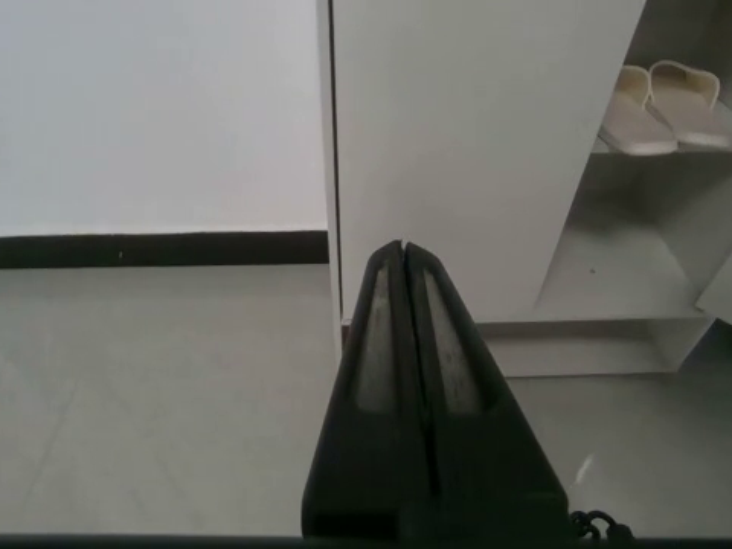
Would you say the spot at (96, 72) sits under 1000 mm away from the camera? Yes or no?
Yes.

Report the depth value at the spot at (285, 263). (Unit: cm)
Estimated at 94.3 cm.

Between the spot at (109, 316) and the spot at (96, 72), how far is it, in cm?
Looks like 39.7 cm.

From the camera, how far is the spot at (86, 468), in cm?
Somewhere near 68.2 cm.

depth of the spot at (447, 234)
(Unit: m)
Around 0.558 m.

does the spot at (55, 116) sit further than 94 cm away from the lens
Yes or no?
No.

